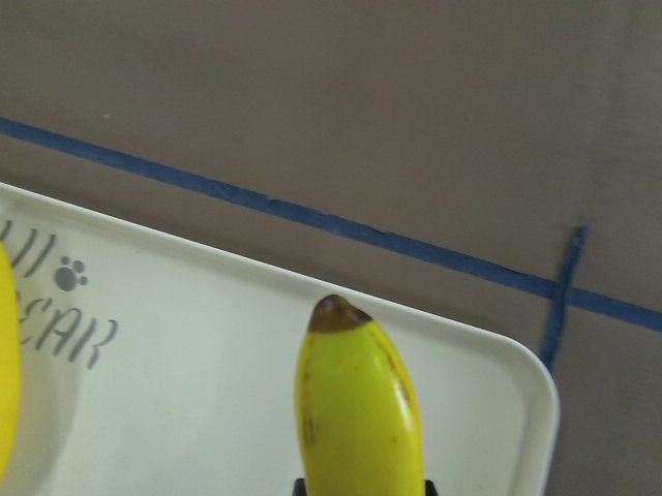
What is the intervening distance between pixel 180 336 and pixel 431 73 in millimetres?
209

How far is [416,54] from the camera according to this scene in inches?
11.20

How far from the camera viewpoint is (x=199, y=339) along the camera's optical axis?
0.27 m

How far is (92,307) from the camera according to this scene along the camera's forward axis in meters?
0.27

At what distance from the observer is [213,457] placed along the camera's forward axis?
257 millimetres

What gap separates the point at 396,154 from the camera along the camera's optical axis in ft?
0.91

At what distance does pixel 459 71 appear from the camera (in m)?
0.28

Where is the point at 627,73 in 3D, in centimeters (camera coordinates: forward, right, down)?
(27.7, 17.1, -10.3)

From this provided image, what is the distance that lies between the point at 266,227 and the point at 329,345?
153 millimetres

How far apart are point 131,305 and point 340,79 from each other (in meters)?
0.18

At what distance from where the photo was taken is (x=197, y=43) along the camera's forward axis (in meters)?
0.29

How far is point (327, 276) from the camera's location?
269 mm

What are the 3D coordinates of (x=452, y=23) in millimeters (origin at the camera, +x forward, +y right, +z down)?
(286, 72, -136)

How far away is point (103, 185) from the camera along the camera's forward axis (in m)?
0.28

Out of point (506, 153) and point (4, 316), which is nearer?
point (4, 316)

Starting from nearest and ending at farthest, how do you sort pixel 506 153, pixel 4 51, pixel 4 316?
pixel 4 316
pixel 506 153
pixel 4 51

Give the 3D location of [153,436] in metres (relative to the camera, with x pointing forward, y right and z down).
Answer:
(0.260, -0.096, 0.101)

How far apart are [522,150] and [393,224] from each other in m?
0.09

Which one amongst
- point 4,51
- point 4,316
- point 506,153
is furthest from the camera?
point 4,51

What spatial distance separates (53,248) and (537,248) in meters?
0.27

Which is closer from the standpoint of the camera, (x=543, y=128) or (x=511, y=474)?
(x=511, y=474)

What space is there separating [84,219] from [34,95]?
0.09 m
